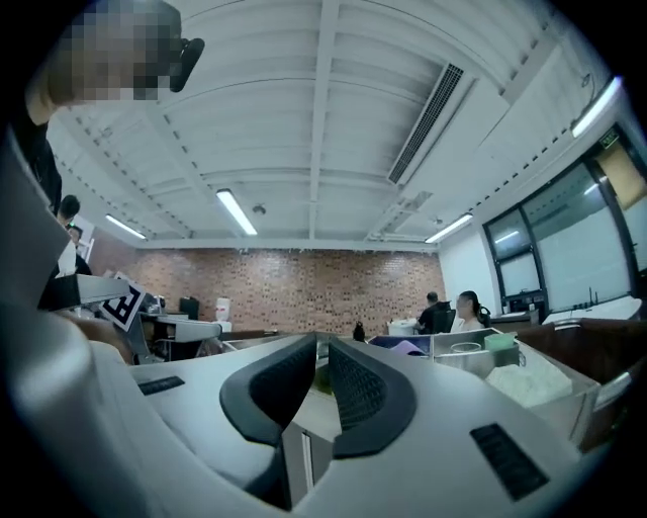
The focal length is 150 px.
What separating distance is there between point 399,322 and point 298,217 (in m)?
3.991

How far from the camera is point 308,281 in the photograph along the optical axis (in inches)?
165.86

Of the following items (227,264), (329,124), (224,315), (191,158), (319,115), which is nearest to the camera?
(319,115)

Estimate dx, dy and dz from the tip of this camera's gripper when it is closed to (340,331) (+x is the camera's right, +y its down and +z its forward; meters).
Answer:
(0.640, 1.873, 3.750)

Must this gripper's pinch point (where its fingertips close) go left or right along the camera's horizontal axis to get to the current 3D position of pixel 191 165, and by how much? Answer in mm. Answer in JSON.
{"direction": "left", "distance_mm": 2202}

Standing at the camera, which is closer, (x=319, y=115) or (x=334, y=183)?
(x=319, y=115)

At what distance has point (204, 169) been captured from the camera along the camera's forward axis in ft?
7.320

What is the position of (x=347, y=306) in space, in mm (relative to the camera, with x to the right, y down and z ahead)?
(843, 1286, 4069)

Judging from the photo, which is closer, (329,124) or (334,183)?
(329,124)

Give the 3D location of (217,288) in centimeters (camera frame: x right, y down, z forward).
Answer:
(-286.8, 86.4, 400.0)

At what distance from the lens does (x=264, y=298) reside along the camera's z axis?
3.994m

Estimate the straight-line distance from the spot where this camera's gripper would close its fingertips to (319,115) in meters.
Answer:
2.072

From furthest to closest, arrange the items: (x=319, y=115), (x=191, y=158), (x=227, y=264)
(x=227, y=264)
(x=191, y=158)
(x=319, y=115)

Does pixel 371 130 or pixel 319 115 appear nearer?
pixel 319 115

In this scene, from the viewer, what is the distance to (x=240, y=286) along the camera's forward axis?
4.053 m

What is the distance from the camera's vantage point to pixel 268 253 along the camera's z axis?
14.449 ft

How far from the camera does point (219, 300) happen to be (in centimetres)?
360.0

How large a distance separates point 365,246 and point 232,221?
3.933 meters

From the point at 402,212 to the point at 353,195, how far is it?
1542 mm

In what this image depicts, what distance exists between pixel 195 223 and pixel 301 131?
13.717 ft

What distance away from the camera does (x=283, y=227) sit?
4.325 meters

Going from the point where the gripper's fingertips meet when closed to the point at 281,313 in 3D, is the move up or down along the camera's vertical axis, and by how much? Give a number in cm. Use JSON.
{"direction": "down", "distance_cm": 138.0}

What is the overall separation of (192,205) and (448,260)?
788.7cm

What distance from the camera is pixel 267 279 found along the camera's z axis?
4.159 metres

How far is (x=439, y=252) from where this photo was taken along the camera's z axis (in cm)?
473.8

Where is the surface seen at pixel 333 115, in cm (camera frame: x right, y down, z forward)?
(21.4, -183.6, 154.2)

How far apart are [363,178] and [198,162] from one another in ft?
9.813
